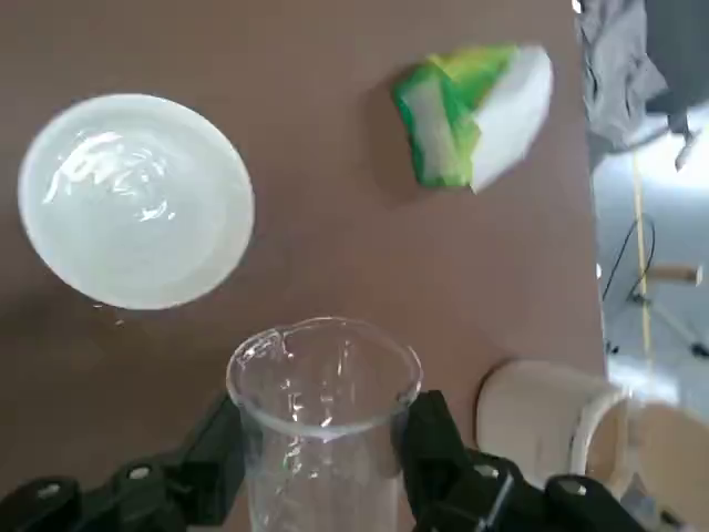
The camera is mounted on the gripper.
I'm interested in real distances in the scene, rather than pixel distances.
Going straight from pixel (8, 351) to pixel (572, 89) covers 64 cm.
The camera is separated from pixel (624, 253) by 235 cm.
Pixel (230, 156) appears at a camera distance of 26 cm.
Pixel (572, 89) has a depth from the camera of 56 cm.
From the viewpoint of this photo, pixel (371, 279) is 40 cm away.
